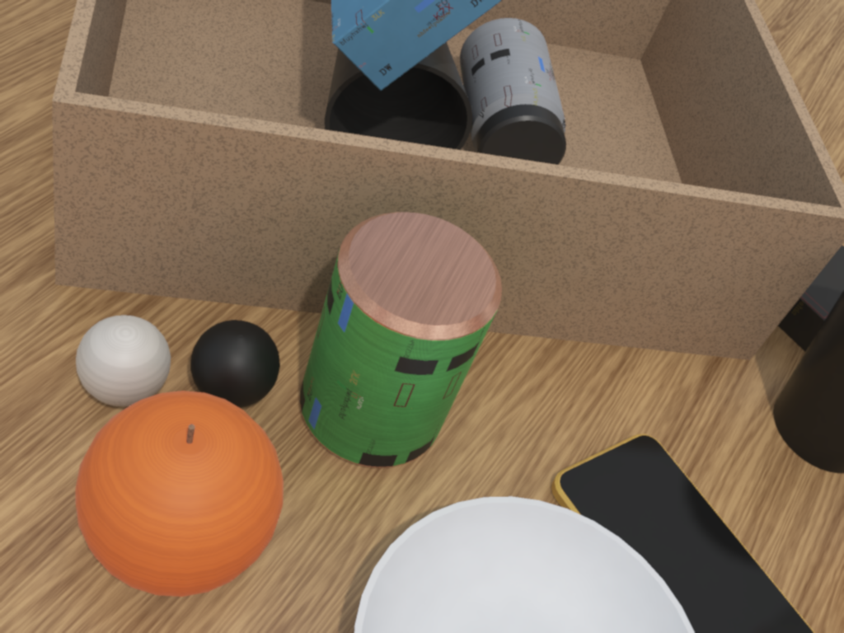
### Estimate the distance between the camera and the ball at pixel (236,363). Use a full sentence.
The distance between the lens and the ball at pixel (236,363) is 479 millimetres.

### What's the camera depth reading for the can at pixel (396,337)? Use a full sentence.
The camera sees the can at pixel (396,337) at a depth of 430 millimetres.

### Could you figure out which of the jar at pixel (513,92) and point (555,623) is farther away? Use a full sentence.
Out of the jar at pixel (513,92) and point (555,623), the one further from the camera is the jar at pixel (513,92).

